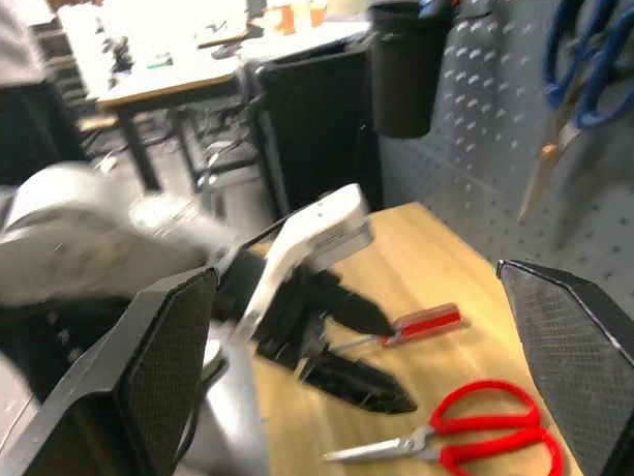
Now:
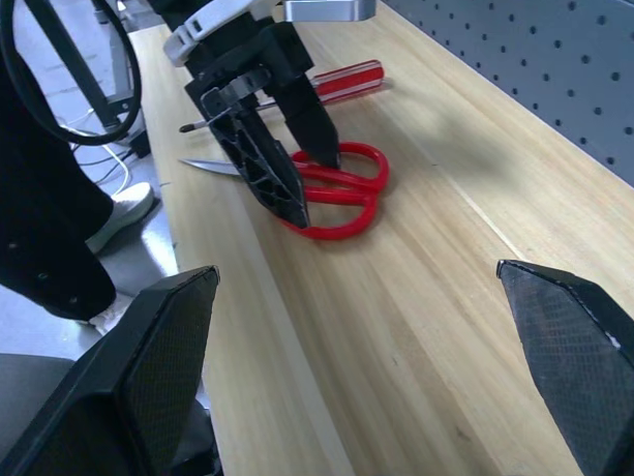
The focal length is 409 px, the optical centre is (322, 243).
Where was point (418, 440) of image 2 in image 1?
out of view
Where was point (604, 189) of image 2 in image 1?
out of view
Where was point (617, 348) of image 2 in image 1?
on the gripper
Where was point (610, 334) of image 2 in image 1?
on the gripper
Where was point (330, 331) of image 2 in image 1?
out of view
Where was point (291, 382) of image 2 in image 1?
out of view
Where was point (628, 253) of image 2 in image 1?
out of view
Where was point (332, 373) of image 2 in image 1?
out of view
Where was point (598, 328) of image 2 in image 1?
on the gripper
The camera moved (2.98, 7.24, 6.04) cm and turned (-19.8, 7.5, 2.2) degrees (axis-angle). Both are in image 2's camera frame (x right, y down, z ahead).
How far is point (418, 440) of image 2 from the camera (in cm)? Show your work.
Same point in image 1: out of view, so can't triangulate
Estimated depth ≈ 18.7 cm
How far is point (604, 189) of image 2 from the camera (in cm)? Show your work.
Same point in image 1: out of view, so can't triangulate
Estimated depth ≈ 26.9 cm
